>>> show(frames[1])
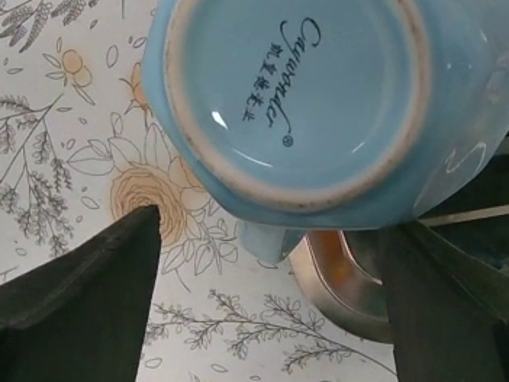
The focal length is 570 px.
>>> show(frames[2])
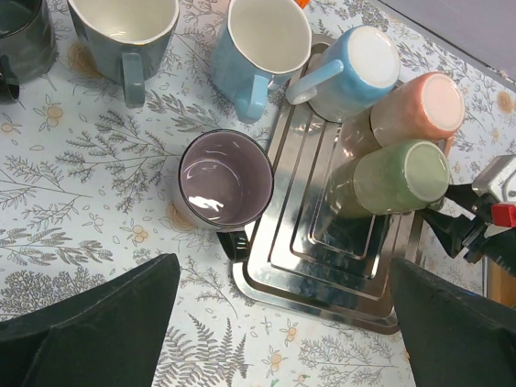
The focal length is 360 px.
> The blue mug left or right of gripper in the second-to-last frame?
Right.
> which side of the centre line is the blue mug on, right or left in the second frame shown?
Right.
